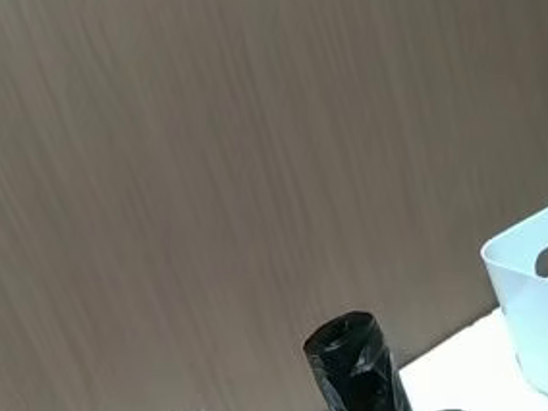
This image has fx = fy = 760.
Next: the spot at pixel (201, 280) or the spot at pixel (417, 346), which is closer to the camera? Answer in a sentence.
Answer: For the spot at pixel (201, 280) versus the spot at pixel (417, 346), closer to the camera is the spot at pixel (201, 280).
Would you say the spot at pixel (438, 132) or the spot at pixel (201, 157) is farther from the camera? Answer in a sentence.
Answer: Between the spot at pixel (438, 132) and the spot at pixel (201, 157), the one lying at greater depth is the spot at pixel (438, 132).
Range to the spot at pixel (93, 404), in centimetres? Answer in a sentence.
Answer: The spot at pixel (93, 404) lies at roughly 54.6 centimetres from the camera.
